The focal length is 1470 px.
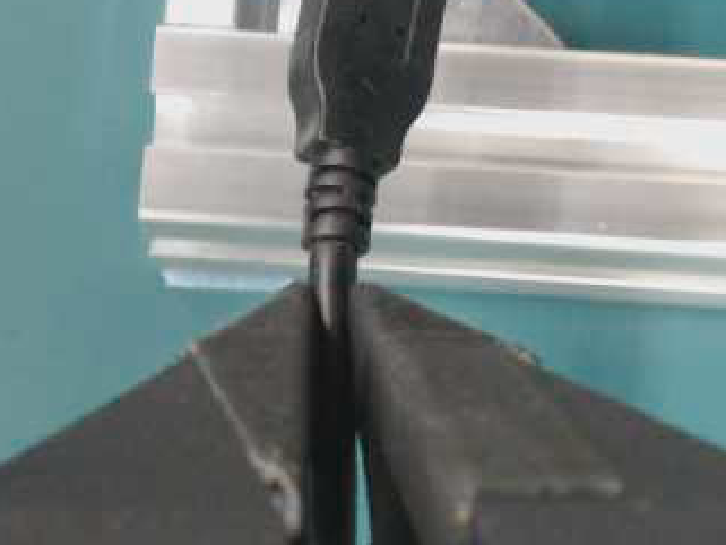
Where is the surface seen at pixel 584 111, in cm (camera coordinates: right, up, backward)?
(3.2, 2.3, -21.3)

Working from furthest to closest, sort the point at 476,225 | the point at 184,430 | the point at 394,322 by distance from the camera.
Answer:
the point at 476,225
the point at 394,322
the point at 184,430

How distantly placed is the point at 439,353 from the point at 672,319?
121 millimetres

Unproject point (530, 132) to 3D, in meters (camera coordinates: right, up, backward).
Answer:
(0.024, 0.020, -0.214)

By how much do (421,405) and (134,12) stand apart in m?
0.15

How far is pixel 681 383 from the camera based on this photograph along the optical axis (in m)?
0.23

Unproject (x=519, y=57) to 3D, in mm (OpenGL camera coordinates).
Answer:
(22, 31, -213)

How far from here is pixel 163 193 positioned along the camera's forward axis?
0.21 metres

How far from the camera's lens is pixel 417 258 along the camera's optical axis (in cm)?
21.5

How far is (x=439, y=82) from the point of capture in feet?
0.70

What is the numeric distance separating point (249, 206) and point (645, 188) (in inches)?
2.20

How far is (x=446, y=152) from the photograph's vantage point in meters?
0.21

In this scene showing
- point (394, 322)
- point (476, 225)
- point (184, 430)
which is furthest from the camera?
point (476, 225)

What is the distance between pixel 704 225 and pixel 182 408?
12.4 centimetres

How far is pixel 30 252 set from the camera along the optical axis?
22.9cm

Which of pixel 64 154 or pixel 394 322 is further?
pixel 64 154

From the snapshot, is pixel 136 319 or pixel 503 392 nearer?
pixel 503 392

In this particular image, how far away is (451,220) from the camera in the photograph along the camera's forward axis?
207 mm

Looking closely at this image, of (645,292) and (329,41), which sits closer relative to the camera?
(329,41)

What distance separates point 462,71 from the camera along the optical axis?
0.21 metres

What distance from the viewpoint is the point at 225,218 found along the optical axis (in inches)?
8.11

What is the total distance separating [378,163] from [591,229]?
0.06 m

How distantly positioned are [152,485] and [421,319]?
0.165ft
